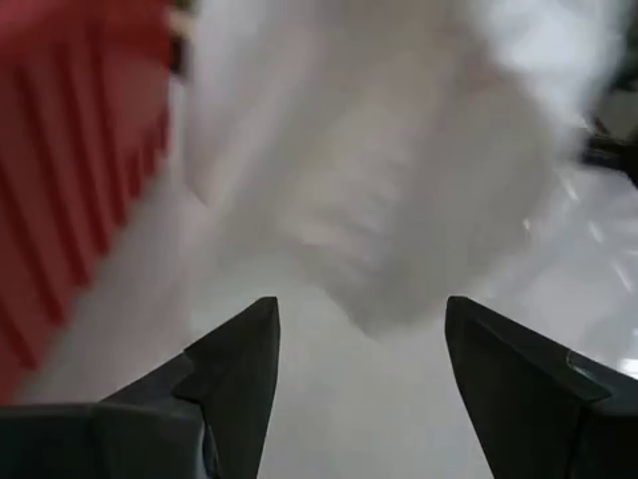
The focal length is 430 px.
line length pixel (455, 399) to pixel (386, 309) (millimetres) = 92
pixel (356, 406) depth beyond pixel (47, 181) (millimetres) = 111
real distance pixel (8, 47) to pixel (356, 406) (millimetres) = 293
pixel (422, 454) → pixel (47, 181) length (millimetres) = 295
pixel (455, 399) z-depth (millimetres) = 345
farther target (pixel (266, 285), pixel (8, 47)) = pixel (266, 285)
